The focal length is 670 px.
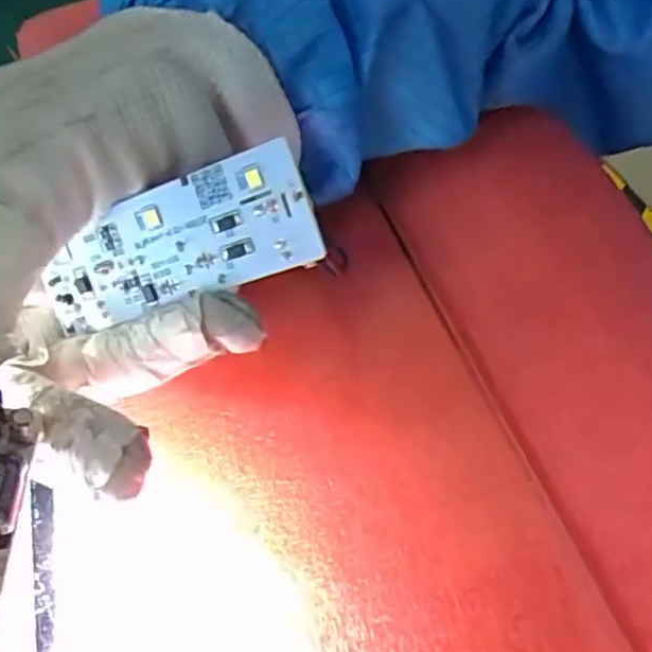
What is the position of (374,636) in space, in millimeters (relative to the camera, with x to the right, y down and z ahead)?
(10, 66, 143)

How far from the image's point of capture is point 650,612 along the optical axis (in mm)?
143

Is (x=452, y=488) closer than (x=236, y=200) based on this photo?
No

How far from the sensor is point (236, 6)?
0.166 m

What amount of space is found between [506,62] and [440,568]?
0.171m

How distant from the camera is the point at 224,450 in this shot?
172 mm

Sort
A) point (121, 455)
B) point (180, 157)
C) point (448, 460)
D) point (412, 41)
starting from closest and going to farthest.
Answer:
point (121, 455), point (180, 157), point (448, 460), point (412, 41)

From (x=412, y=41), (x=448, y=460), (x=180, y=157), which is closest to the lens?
(x=180, y=157)

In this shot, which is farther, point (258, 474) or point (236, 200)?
point (258, 474)

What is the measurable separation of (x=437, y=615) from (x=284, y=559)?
1.40 inches

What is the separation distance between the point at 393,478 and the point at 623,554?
0.052 meters

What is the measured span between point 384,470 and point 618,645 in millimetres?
60

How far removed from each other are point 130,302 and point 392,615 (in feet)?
0.289

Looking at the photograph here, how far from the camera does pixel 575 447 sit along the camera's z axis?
6.56 inches

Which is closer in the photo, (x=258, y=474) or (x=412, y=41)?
(x=258, y=474)

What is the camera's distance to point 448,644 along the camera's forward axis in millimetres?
141

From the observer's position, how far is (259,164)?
0.421 ft

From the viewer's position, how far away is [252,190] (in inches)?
5.11

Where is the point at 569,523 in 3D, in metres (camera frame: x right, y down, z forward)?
(0.055, 0.045, 0.155)

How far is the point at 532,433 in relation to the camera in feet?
0.557

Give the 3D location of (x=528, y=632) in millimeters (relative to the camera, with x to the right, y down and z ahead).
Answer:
(42, 63, 141)

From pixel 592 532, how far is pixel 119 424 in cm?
10.7

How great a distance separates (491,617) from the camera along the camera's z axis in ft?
0.471
